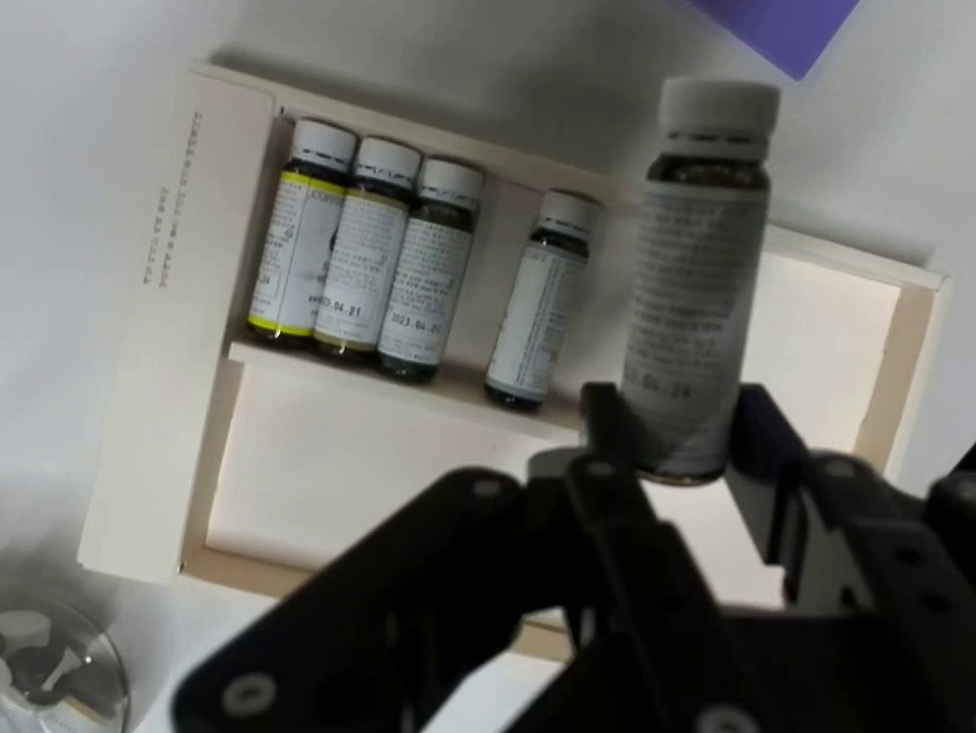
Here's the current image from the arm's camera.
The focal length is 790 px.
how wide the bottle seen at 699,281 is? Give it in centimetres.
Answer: 2.5 cm
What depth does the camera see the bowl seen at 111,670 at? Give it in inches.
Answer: 12.1 in
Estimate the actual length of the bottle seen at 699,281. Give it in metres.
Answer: 0.080 m
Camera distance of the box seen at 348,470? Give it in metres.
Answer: 0.305 m
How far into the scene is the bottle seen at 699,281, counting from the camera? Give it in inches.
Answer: 6.1 in
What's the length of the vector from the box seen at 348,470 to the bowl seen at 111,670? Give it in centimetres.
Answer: 12.2 cm
